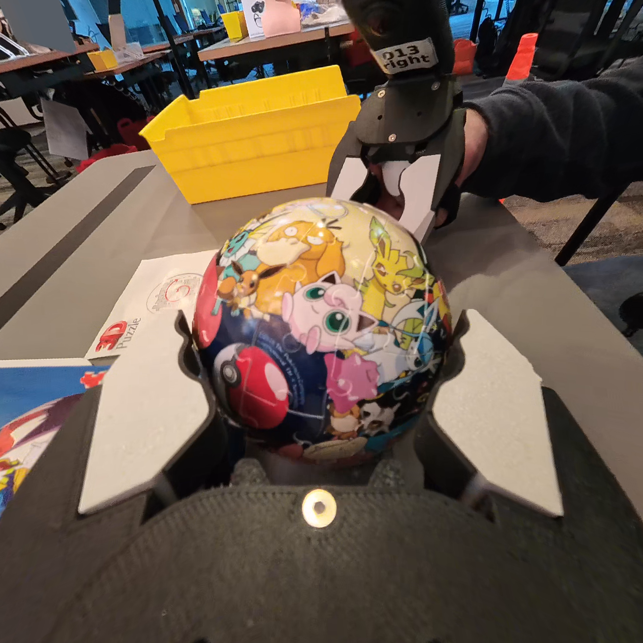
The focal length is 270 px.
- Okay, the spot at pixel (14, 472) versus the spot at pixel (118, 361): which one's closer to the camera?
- the spot at pixel (118, 361)
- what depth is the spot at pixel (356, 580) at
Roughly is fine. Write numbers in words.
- four centimetres
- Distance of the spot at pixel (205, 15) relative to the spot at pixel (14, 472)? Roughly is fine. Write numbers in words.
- seven hundred sixty-four centimetres
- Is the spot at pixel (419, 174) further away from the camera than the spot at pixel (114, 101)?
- no
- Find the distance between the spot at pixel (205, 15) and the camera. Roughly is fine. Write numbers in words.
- four hundred ninety-one centimetres
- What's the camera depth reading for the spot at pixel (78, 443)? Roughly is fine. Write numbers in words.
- six centimetres
